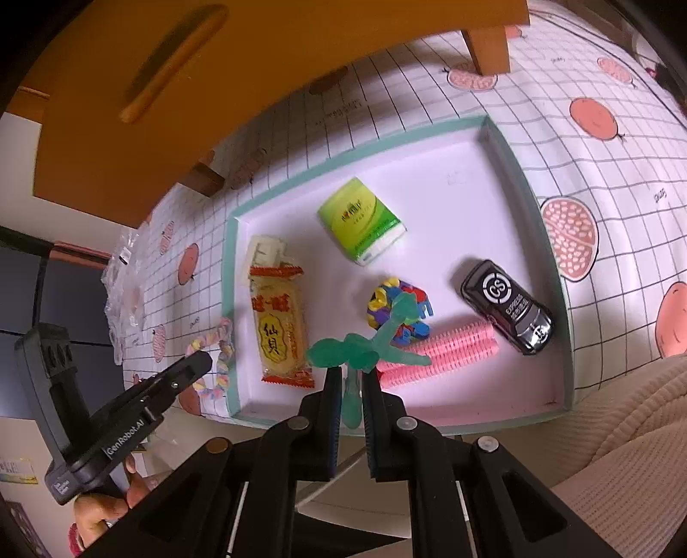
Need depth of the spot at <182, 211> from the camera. around 44 cm
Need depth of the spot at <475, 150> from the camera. around 19 cm
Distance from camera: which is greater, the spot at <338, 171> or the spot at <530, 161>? the spot at <338, 171>
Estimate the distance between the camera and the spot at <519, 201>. around 17 cm
